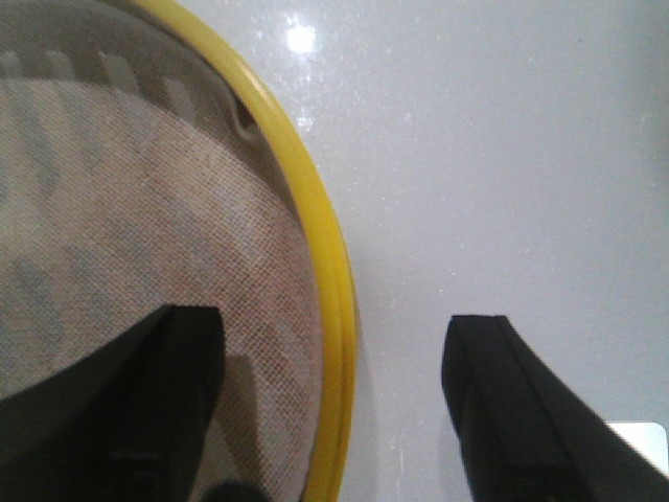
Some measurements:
I need the actual distance from the surface at 58,32 to the surface at 190,294, not the on-screen one.
9.0cm.
How far into the scene is the surface at 58,32, counting from the camera?
15.8cm.
Is it the surface at 139,231 or the surface at 273,68 that's closer to the camera?
The surface at 139,231.
I wonder if the surface at 317,473 is further away from the camera than the surface at 283,213.
No.
Estimate the camera's range to the surface at 190,294.
15.4cm.
Measure the straight-line distance from the surface at 139,231 to the surface at 546,92.
14.9cm.
